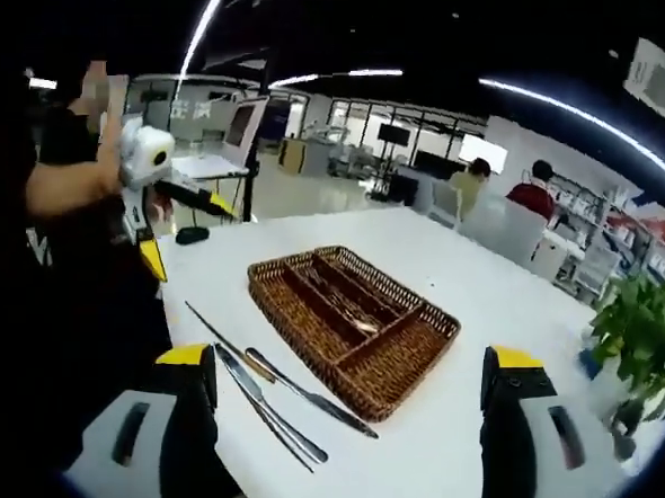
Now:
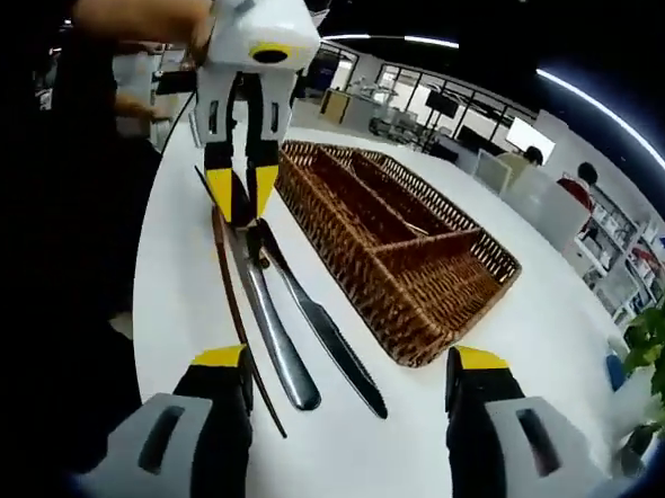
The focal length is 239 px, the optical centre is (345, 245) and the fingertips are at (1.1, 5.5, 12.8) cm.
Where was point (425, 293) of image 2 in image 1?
[381, 371]
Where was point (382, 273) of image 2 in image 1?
[343, 378]
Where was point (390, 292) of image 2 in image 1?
[350, 387]
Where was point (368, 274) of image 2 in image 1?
[336, 376]
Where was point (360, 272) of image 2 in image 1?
[331, 374]
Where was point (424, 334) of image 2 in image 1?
[374, 407]
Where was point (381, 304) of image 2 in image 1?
[347, 392]
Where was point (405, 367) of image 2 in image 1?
[372, 424]
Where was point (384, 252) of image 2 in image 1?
[344, 360]
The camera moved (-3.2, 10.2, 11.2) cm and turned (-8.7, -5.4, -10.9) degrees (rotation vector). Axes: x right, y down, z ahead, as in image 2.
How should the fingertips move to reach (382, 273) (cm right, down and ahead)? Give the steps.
Match in image 1: (343, 378)
Lens distortion: too large to triangulate
Estimated depth ≈ 17.6 cm
Right of the camera = (x − centre x) × depth ÷ focal length = (382 − 345) × 17.6 ÷ 239 = 2.7 cm
Down from the camera = (y − centre y) × depth ÷ focal length = (273 − 245) × 17.6 ÷ 239 = 2.1 cm
From the fingertips = (right, down, depth) − fingertips = (2.7, 2.1, 17.6) − (1.1, 5.5, 12.8) = (1.6, -3.4, 4.8) cm
Is that point where the fingertips would close? no
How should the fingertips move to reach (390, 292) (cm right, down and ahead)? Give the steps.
Match in image 1: (350, 387)
Lens distortion: too large to triangulate
Estimated depth ≈ 17.2 cm
Right of the camera = (x − centre x) × depth ÷ focal length = (390 − 345) × 17.2 ÷ 239 = 3.2 cm
Down from the camera = (y − centre y) × depth ÷ focal length = (292 − 245) × 17.2 ÷ 239 = 3.4 cm
From the fingertips = (right, down, depth) − fingertips = (3.2, 3.4, 17.2) − (1.1, 5.5, 12.8) = (2.1, -2.1, 4.4) cm
Is that point where the fingertips would close? no
